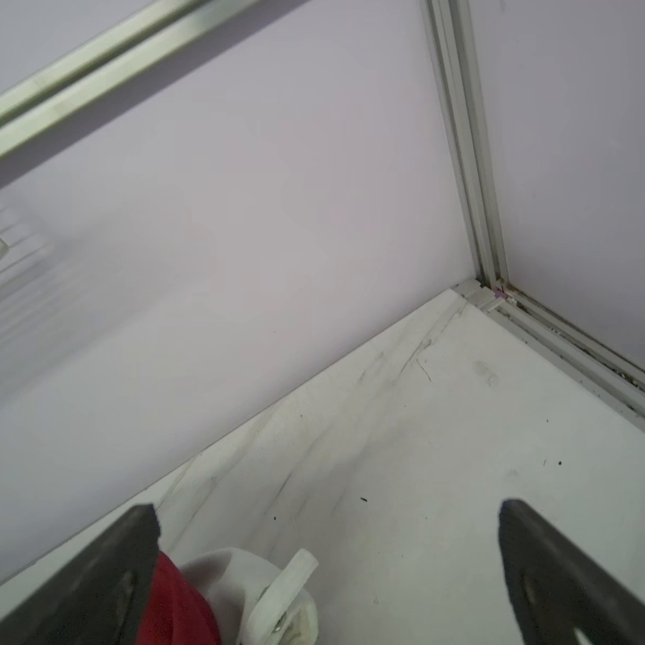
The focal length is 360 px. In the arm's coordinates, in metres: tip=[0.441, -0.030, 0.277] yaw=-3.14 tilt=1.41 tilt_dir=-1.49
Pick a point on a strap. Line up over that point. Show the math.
Strap: pixel (277, 599)
Where the gripper would land: below the image
Error right in the image ≈ -0.087 m
Error up in the image ≈ 0.029 m
Image right, in the arm's axes = (cos(yaw), sin(yaw)) = (cos(-3.14), sin(-3.14)) = (-1.000, -0.002)
Image up, in the arm's axes = (-sin(yaw), cos(yaw)) = (0.002, -1.000)
Move = error right · image right + error up · image up = -0.087 · (-1.000, -0.002) + 0.029 · (0.002, -1.000) = (0.087, -0.029) m
New position = tip + move = (0.441, -0.030) + (0.087, -0.029) = (0.528, -0.059) m
Length of the move = √(0.087² + (-0.029)²) = 0.092 m
Lined up to begin with (within 0.02 m)? 0.092 ≥ 0.02, so no
